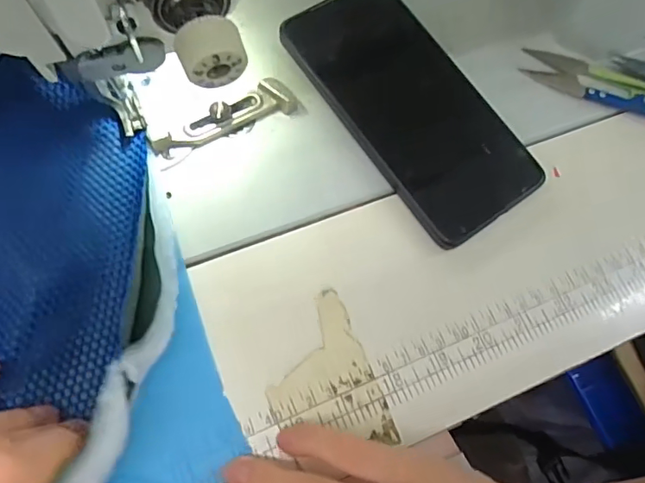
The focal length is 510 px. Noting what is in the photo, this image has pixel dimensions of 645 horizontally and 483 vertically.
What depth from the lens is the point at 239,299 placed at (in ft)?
0.85

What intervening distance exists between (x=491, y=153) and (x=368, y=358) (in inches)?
5.19

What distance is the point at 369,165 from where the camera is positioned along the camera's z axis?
284 millimetres

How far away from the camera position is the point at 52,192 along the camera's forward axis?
0.806ft

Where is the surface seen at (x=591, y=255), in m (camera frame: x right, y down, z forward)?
(0.153, 0.008, 0.284)

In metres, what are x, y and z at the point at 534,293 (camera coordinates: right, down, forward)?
(0.115, 0.028, 0.271)

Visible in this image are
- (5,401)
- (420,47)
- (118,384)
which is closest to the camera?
(118,384)

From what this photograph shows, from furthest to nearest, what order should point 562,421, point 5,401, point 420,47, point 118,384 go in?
1. point 562,421
2. point 420,47
3. point 5,401
4. point 118,384

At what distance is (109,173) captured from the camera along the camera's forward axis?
0.27 metres

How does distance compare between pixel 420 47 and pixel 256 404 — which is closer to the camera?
pixel 256 404

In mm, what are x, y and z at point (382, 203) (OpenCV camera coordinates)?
(33, -21, 280)

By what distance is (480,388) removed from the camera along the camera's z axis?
536mm

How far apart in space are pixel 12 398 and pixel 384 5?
280 mm

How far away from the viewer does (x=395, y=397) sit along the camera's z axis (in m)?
0.25

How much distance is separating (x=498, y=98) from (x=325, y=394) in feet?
0.64

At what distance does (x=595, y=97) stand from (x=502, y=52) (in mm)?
63

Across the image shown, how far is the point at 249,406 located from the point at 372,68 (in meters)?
0.20

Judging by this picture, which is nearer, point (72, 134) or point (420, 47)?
point (72, 134)

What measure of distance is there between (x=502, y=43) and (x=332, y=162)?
0.451 ft

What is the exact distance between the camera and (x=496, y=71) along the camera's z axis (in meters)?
0.31

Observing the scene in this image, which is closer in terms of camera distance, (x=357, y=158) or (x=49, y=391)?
(x=49, y=391)

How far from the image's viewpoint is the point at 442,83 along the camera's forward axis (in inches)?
11.46

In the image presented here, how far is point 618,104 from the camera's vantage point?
306 millimetres
